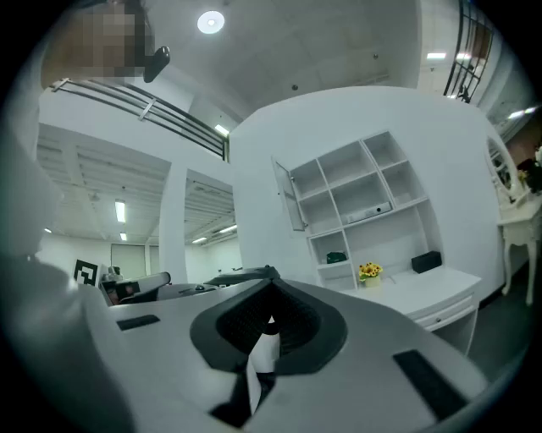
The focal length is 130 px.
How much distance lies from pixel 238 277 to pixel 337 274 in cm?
87.3

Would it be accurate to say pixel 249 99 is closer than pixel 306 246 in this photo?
No

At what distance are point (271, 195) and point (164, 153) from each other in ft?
4.522

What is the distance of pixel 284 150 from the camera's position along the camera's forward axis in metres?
1.540

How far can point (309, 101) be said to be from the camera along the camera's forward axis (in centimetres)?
143.6

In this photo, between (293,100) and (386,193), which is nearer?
(386,193)

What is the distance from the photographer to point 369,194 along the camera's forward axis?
97.0cm

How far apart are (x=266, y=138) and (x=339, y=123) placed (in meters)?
1.030

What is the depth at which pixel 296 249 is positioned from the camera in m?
1.287

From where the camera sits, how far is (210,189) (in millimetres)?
2290

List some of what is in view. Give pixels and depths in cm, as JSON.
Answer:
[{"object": "open shelves", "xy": [365, 199], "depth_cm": 98.9}]

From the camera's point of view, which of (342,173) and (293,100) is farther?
(293,100)

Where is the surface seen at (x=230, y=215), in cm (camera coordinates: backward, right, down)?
(-360.9, -118.0, -1.9)

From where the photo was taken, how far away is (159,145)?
3.555ft

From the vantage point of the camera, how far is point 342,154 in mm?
1015

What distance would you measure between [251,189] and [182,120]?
1.733 meters

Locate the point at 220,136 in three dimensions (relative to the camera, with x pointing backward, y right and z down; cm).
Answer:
(-225.0, -103.0, -160.9)

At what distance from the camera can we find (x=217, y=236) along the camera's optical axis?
5168 millimetres
